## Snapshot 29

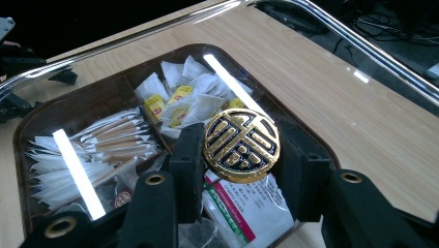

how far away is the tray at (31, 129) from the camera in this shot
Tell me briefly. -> Around 0.242 meters.
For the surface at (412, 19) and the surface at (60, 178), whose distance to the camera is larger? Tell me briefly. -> The surface at (412, 19) lies farther out.
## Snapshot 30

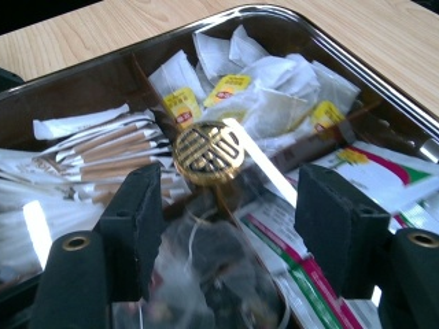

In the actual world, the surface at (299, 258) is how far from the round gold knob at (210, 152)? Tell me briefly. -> Approximately 0.065 meters.
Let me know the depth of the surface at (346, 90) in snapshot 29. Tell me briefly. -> I'd say 0.338 meters.
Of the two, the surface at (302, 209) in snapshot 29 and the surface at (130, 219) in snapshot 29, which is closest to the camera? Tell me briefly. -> The surface at (130, 219) in snapshot 29 is nearer the lens.
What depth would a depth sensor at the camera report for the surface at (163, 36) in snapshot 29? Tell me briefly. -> It's 0.431 meters away.
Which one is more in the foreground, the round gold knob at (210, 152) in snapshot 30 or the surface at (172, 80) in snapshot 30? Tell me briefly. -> I'd say the round gold knob at (210, 152) in snapshot 30.
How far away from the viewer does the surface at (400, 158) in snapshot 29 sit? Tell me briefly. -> I'd say 0.271 meters.
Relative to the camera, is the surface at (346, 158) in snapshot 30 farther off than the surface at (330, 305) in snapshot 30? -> Yep.
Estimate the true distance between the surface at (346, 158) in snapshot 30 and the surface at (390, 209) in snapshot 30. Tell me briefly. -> Around 0.049 meters, point to point.
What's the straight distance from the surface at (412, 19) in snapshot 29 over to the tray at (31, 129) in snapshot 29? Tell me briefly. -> Around 1.929 meters.
